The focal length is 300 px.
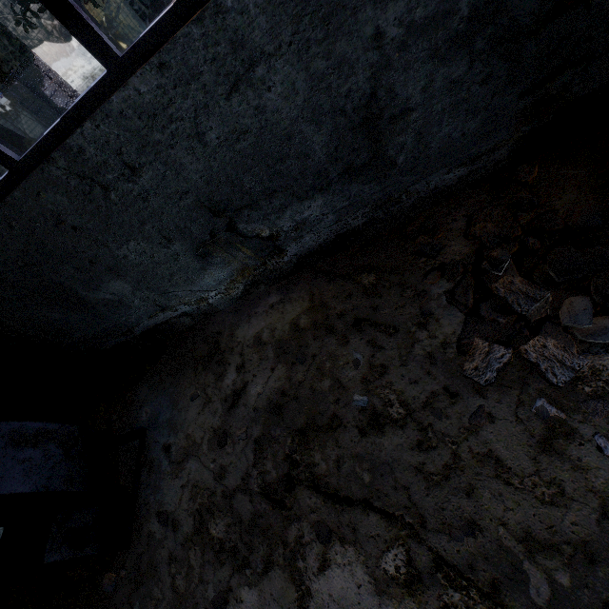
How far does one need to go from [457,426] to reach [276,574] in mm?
2048

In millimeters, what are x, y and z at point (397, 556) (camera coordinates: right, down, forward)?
(708, 1921, 2324)

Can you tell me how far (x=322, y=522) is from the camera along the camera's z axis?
8.75 feet

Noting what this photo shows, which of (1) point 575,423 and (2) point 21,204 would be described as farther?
(2) point 21,204

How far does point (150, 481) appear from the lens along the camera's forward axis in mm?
3879

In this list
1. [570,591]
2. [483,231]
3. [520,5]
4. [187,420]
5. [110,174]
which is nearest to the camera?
[570,591]

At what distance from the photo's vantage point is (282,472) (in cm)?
307

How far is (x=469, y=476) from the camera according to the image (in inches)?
91.2

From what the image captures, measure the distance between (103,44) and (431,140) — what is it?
2677mm

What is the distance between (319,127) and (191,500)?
13.4 feet

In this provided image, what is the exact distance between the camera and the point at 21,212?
2.89 m

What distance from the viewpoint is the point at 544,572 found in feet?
6.31

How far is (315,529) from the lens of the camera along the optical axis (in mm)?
2666

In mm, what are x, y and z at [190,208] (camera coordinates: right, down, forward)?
(-1163, -978, 3113)

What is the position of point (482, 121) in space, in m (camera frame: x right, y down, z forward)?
(1.63, -1.67, 2.78)

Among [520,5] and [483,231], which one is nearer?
[520,5]

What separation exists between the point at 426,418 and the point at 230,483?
2195mm

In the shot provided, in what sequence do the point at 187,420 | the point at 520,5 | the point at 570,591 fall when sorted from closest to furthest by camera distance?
1. the point at 570,591
2. the point at 520,5
3. the point at 187,420

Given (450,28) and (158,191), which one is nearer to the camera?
(450,28)

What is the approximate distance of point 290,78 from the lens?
2303 millimetres

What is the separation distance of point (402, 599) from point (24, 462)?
3.58 m

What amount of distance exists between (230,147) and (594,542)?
3821mm

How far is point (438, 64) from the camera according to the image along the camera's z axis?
2.36 meters
